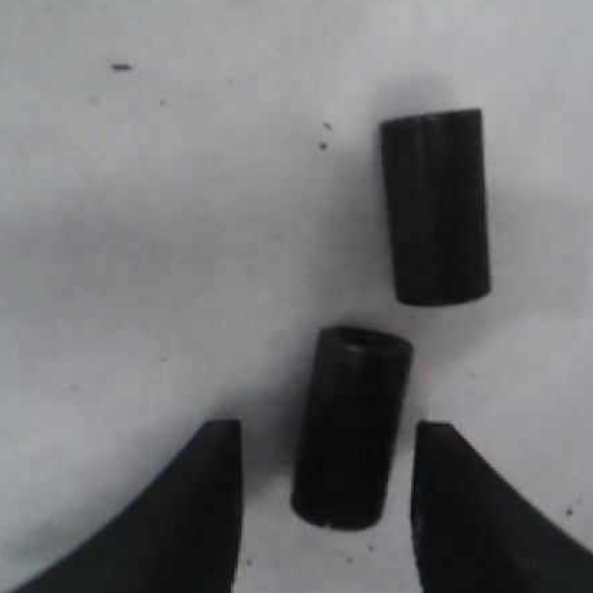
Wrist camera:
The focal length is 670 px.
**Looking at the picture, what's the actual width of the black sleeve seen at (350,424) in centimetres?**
1.7 centimeters

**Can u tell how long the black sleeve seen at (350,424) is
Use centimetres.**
3.7 centimeters

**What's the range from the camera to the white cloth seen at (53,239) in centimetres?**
11.0 centimeters

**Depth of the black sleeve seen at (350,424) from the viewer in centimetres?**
11.7 centimeters

